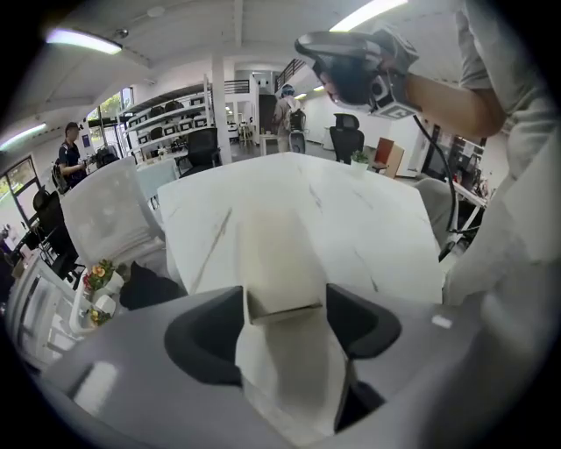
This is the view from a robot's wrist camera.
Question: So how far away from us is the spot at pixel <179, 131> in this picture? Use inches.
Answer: 72.1 in

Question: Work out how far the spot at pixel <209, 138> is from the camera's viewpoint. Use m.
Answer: 1.579 m

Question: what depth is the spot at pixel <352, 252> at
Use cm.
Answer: 16.9 cm

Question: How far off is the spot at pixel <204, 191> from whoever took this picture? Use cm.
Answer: 31.0 cm

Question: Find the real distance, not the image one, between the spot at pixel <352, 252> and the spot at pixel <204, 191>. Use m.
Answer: 0.356 m

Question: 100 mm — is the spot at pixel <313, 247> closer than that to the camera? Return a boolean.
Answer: false

